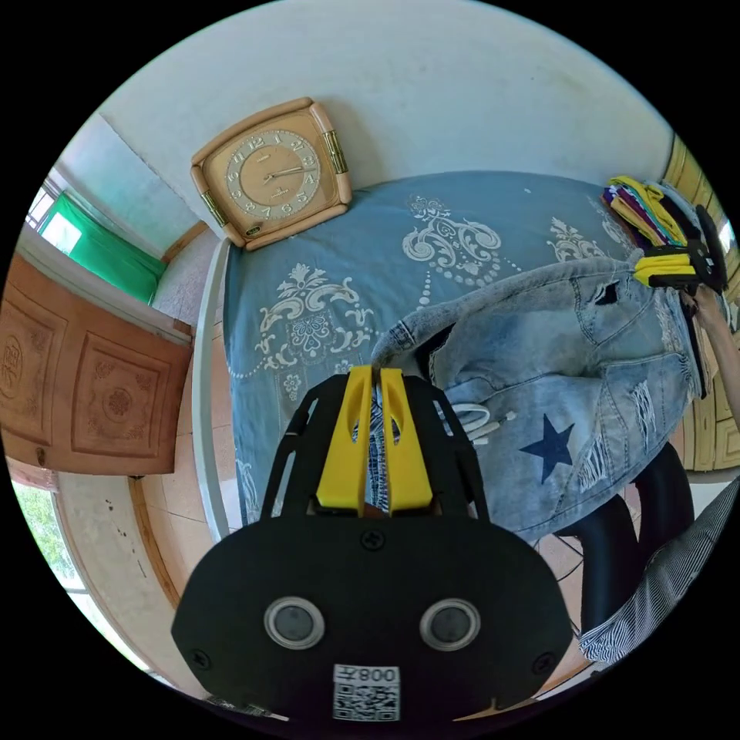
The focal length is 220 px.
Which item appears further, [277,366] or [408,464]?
[277,366]

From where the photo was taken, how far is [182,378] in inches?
54.82

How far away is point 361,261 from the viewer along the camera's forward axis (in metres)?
0.54

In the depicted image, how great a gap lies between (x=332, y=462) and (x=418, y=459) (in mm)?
31

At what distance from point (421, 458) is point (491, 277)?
558mm

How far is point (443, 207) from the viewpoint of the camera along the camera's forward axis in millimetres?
539

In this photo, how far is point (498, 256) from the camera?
47.4cm

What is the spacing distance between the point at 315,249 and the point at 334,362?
377 millimetres

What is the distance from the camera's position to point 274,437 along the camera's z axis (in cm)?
46.6

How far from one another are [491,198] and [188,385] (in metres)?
2.22

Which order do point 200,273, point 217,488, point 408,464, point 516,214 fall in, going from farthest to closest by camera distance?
1. point 200,273
2. point 516,214
3. point 217,488
4. point 408,464

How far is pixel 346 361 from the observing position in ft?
1.58

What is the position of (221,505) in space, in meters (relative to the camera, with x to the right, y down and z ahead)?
(-0.335, 0.287, 0.360)

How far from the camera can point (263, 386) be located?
50.1 centimetres

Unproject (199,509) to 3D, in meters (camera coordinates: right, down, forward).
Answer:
(-1.348, 1.041, 1.161)

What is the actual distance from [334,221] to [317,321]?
0.38 m

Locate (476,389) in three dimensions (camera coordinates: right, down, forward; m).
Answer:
(0.195, 0.025, 0.375)

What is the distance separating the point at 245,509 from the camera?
1.403 ft

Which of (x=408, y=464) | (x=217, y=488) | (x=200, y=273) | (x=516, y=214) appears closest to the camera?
(x=408, y=464)

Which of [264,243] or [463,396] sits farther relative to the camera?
[264,243]

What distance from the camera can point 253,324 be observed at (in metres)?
0.55

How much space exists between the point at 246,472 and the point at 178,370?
5.217ft
